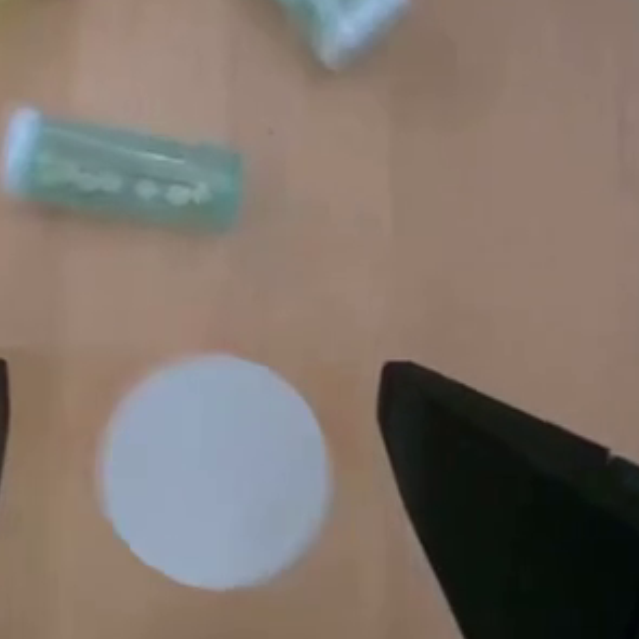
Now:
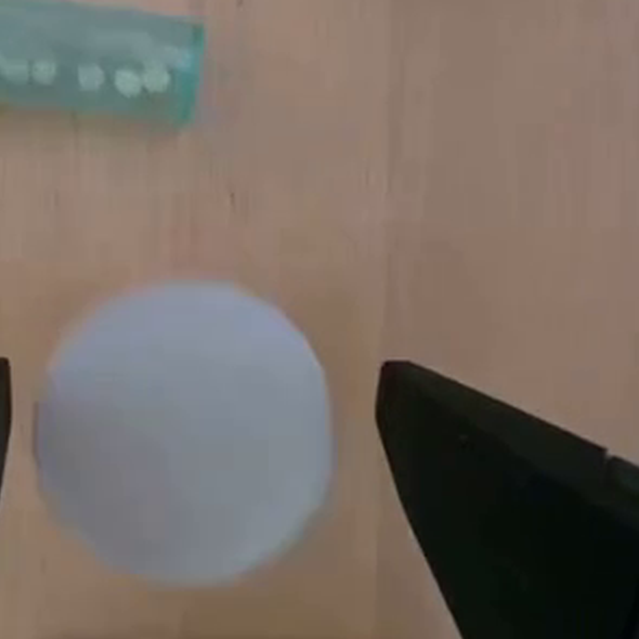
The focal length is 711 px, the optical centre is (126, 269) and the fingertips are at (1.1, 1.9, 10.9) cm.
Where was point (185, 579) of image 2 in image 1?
[207, 586]
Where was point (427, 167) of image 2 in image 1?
[415, 267]
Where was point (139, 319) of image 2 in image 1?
[178, 382]
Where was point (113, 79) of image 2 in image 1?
[166, 191]
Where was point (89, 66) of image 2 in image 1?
[147, 181]
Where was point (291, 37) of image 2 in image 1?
[310, 163]
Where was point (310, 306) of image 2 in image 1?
[315, 380]
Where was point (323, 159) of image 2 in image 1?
[333, 260]
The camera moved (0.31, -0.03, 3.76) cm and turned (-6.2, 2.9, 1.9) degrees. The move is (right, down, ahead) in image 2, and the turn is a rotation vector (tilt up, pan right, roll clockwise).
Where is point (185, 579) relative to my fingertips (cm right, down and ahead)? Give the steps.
Match in image 1: (207, 586)
Lens distortion: small
Without the rotation = (207, 586) rotated by (6.2, -2.9, -1.9) degrees = (177, 494)
Parallax in y = 494 - 579 = -85 px
Pixels from centre = 494 - 269 = 225 px
Depth = (focal length · move down - pixels from centre · move ahead) / parallax = (711 · (-0.03) - 225 · 3.76) / (-85) = (-21.33 - 846) / (-85) = -867.33 / (-85) = 10.2 cm
Right of the camera = (x - centre x) · depth / focal length = (185 - 126) · 10.2 / 711 = 0.8 cm
Down from the camera = (y - centre y) · depth / focal length = (579 - 269) · 10.2 / 711 = 4.4 cm
From the fingertips = (right, down, depth) - fingertips = (0.8, 4.4, 10.2) - (1.1, 1.9, 10.9) = (-0.3, 2.5, -0.7) cm
Between the fingers? no
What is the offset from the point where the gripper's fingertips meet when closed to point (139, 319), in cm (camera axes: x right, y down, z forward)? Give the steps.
Match in image 1: (178, 382)
Lens distortion: small
Without the rotation = (178, 382) rotated by (6.2, -2.9, -1.9) degrees = (144, 303)
Parallax in y = 303 - 319 = -16 px
Pixels from centre = 303 - 269 = 34 px
Depth = (focal length · move down - pixels from centre · move ahead) / parallax = (711 · (-0.03) - 34 · 3.76) / (-16) = (-21.33 - 127.84) / (-16) = -149.17 / (-16) = 9.3 cm
Right of the camera = (x - centre x) · depth / focal length = (139 - 126) · 9.3 / 711 = 0.2 cm
Down from the camera = (y - centre y) · depth / focal length = (319 - 269) · 9.3 / 711 = 0.7 cm
From the fingertips = (right, down, depth) - fingertips = (0.2, 0.7, 9.3) - (1.1, 1.9, 10.9) = (-0.9, -1.2, -1.6) cm
Between the fingers? maybe
